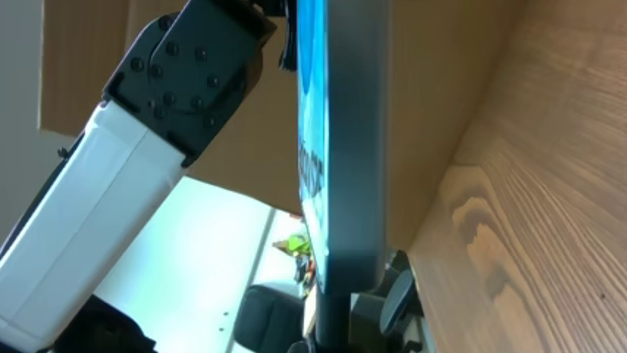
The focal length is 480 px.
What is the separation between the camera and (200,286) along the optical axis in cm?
284.0

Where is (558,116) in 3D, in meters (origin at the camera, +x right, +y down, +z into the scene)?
(0.282, -0.068, 0.536)

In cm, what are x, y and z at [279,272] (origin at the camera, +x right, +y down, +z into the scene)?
(-19.5, 56.8, 280.2)

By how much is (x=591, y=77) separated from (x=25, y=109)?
8.517ft

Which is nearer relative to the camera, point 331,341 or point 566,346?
point 331,341

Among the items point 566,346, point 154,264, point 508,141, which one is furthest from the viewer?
point 154,264

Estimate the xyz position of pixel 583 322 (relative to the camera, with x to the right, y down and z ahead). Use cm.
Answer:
(23.5, 12.7, 39.9)

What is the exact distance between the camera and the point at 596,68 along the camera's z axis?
0.49 m

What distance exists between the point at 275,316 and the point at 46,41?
83.05 inches

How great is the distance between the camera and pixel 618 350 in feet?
1.16

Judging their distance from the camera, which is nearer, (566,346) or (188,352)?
(566,346)

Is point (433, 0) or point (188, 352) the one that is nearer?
point (433, 0)

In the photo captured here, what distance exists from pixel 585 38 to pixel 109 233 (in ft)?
1.74

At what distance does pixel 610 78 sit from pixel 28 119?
2.63m

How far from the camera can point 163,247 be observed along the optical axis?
2749mm

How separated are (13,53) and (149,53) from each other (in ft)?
8.27

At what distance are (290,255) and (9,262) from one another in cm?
245.4

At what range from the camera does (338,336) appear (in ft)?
0.28

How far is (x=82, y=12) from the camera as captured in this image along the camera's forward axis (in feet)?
2.53

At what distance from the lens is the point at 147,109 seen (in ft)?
0.80

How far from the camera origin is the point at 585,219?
0.44 m

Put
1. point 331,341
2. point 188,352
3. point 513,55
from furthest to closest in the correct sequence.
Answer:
point 188,352 > point 513,55 > point 331,341

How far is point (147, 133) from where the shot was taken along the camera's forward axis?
0.25 meters
